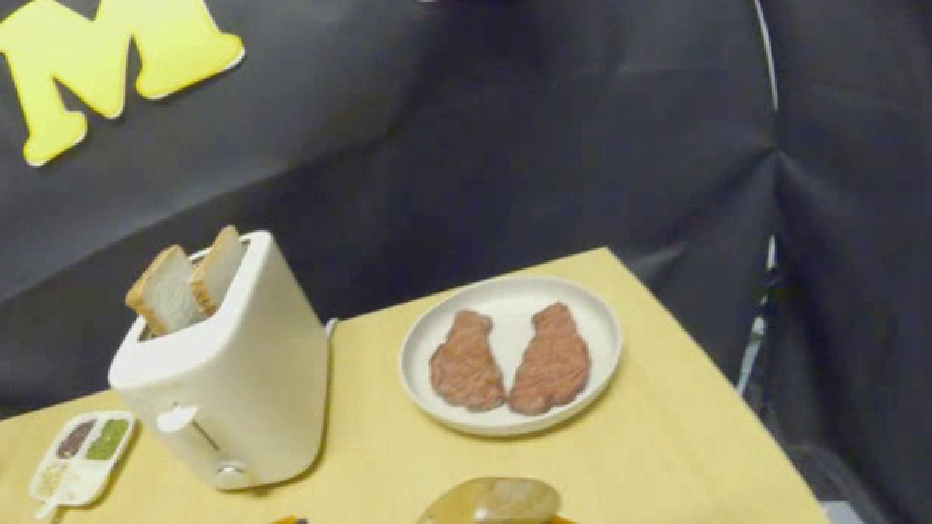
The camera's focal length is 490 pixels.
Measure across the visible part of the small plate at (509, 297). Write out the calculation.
True size ≈ 20.1 cm
Opposite edges: (402, 383), (619, 329)
Size in pixels = √((619 - 402)² + (383 - 329)²) = 224 px
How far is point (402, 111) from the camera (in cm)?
55.3
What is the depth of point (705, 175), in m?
0.622
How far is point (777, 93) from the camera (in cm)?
50.8
